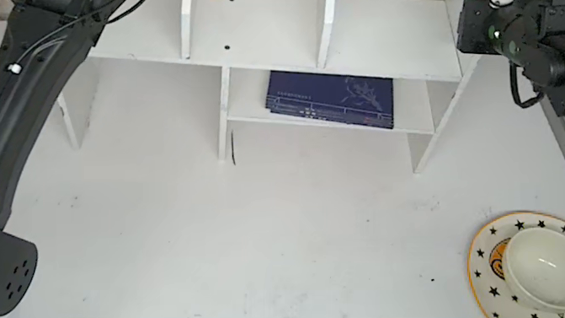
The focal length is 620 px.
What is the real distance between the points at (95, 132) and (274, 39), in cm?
38.7
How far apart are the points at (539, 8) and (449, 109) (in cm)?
30.2
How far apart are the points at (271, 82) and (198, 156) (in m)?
0.20
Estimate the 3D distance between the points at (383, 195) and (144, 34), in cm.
45.3
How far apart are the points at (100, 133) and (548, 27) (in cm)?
71.7
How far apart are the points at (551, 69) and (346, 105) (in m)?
0.39
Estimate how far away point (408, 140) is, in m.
1.05
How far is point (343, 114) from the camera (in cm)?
90.3
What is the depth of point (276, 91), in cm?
91.8
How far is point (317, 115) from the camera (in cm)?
91.7
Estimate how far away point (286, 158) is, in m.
1.02
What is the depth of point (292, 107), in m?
0.92
